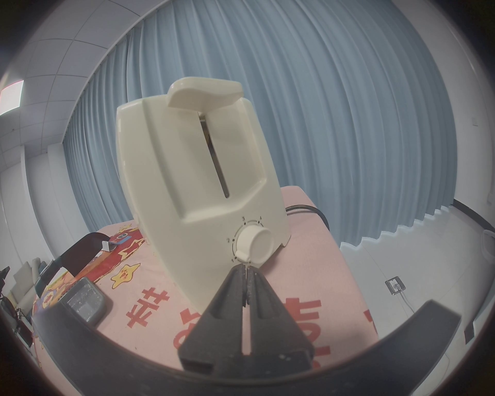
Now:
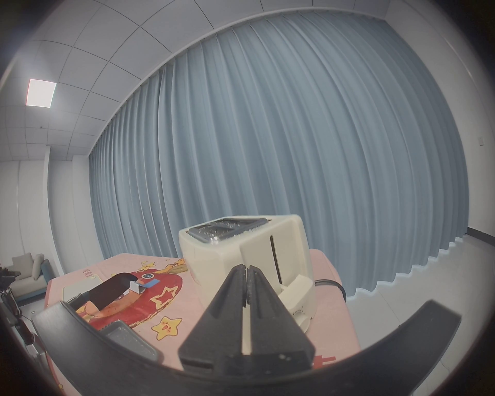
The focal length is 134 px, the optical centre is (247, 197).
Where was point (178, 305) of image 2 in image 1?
[141, 252]
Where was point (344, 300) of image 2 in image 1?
[327, 228]
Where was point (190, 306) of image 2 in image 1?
[151, 250]
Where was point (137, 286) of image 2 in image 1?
[108, 243]
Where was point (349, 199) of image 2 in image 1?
[331, 148]
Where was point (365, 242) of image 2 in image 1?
[349, 194]
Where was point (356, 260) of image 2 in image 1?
[341, 213]
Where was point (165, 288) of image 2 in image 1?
[134, 241]
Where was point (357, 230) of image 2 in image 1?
[340, 181]
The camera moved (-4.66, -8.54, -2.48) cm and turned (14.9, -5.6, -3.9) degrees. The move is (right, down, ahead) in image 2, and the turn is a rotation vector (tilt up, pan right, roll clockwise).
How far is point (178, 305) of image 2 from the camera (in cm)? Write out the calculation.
In image 1: (141, 252)
Lens distortion: too large to triangulate
Estimated depth ~ 21.4 cm
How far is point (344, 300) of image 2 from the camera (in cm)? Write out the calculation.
In image 1: (327, 228)
Lens distortion: too large to triangulate
Estimated depth ~ 15.4 cm
